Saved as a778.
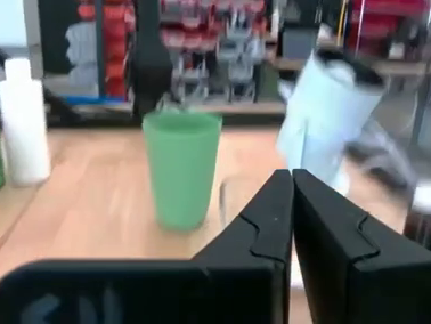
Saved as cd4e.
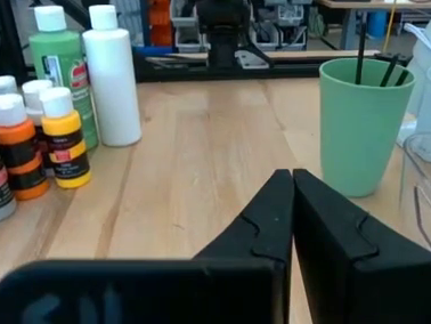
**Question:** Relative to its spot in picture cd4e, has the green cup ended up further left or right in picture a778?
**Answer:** Left

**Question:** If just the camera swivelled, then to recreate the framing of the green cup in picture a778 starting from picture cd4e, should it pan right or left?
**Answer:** Right

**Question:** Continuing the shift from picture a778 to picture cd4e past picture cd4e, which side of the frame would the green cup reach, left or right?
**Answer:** Right

